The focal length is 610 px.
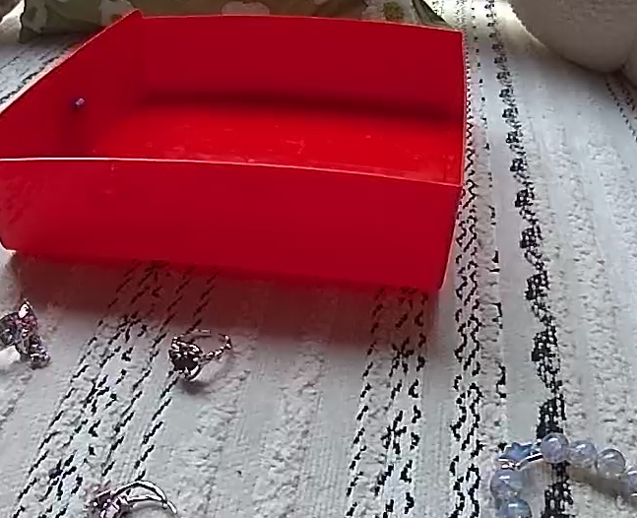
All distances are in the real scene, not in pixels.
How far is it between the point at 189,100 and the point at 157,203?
16.5 centimetres

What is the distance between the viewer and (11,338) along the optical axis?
0.691 feet

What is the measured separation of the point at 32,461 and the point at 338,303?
12.5 centimetres

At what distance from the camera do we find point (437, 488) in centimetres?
16.9

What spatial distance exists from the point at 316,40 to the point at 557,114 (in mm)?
161

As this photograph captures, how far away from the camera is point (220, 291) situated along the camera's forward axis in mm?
236

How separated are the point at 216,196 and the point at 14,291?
0.104 meters

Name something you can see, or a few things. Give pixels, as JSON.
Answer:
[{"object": "open-band silver ring", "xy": [126, 503]}]

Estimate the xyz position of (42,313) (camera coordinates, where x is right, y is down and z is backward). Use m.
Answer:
(-0.113, 0.018, -0.229)

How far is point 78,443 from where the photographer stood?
0.598 feet

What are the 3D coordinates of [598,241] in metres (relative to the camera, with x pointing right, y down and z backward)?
(0.130, -0.012, -0.265)

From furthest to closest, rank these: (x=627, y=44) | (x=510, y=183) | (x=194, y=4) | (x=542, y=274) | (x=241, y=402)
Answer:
(x=194, y=4), (x=627, y=44), (x=510, y=183), (x=542, y=274), (x=241, y=402)

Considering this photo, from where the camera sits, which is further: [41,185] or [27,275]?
[27,275]

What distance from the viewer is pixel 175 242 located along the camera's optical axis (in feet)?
0.770

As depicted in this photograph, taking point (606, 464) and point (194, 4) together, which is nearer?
point (606, 464)

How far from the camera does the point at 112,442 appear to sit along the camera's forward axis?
0.182 meters

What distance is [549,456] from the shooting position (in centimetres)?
17.0

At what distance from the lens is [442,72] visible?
1.109ft
